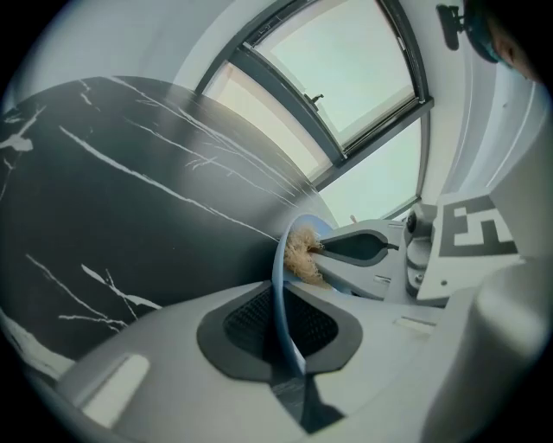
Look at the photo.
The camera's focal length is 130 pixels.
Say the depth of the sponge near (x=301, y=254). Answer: Around 0.129 m.
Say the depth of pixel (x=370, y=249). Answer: Around 0.121 m.
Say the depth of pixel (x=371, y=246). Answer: Around 0.120 m.
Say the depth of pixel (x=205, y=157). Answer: Around 0.148 m.
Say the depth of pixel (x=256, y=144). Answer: Around 0.302 m.
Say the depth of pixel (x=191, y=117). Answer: Around 0.167 m.
